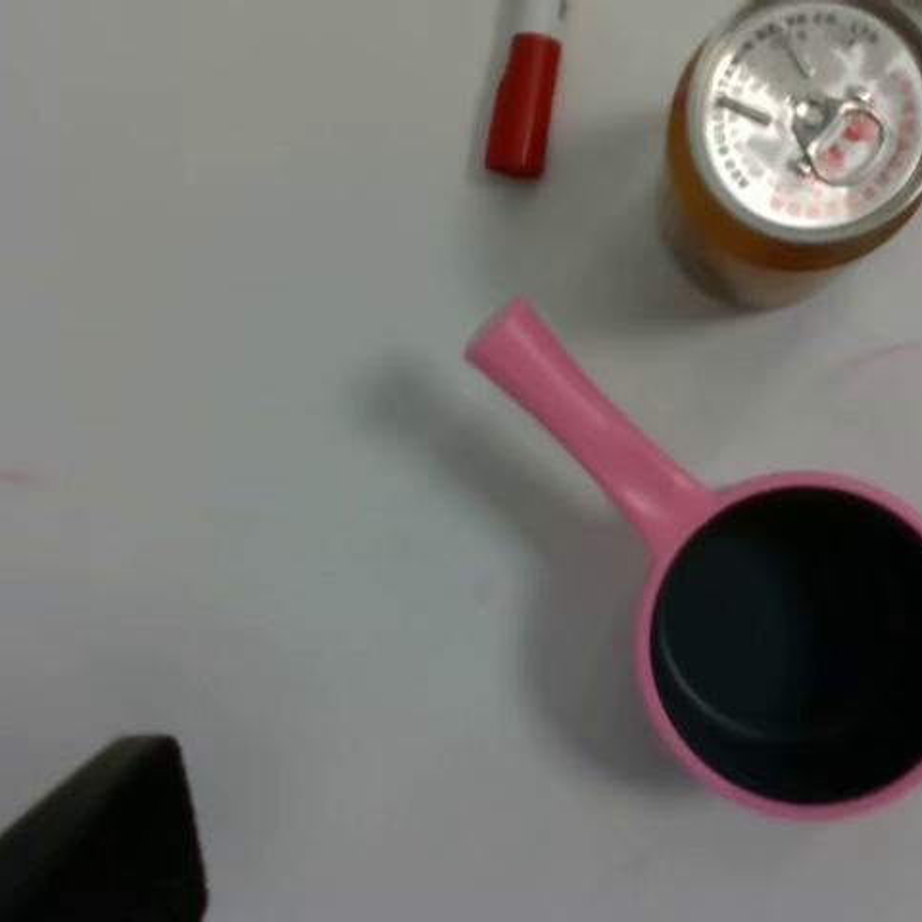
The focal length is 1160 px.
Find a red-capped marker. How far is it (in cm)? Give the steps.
Location: (519, 133)
Opposite edges: (500, 83), (553, 91)
Size in the image = √((553 - 500)² + (91 - 83)²) = 54 px
Physical size ≈ 1.7 cm
Distance = focal length · physical size / size in the image = 1160 · 1.7 / 54 = 36.5 cm
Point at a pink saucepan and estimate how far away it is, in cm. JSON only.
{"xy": [809, 648], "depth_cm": 35.2}
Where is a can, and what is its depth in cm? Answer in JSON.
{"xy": [809, 110], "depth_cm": 28.0}
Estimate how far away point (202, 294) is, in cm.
38.4
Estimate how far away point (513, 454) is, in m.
0.372
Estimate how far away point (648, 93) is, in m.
0.372
